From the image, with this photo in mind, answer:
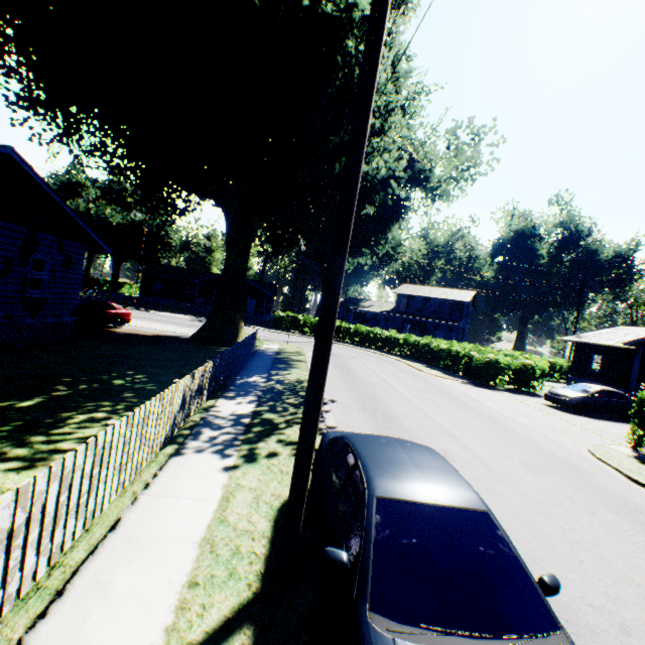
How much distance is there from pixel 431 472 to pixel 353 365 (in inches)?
711

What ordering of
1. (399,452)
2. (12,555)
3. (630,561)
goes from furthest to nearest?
(630,561), (399,452), (12,555)

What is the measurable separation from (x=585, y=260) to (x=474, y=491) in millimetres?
88784

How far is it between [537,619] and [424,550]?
0.94m

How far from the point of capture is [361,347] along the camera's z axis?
1378 inches

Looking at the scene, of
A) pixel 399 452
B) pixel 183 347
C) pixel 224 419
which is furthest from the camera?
pixel 183 347

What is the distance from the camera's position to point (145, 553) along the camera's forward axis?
3.84 metres

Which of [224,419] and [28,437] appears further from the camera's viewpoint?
[224,419]

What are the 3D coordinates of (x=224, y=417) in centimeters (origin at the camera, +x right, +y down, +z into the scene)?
(-258, 250, 847)

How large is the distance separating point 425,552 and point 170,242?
6639 cm

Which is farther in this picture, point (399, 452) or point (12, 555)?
point (399, 452)

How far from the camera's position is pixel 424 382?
19672 millimetres

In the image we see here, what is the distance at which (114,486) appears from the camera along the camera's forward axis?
4.67 metres

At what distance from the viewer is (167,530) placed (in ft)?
14.0

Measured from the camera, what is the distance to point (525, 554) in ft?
16.8

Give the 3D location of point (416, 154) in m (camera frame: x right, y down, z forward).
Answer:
(6.25, -11.13, 21.39)

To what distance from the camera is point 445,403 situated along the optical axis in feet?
48.8

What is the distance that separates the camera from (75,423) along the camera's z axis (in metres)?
6.97

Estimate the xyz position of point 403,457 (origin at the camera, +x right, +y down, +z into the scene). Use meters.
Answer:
(1.03, 1.70, 4.08)

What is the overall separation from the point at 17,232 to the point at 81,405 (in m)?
7.94

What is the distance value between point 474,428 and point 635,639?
7872 mm

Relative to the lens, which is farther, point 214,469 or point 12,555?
point 214,469

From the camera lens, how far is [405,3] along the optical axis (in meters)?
19.5
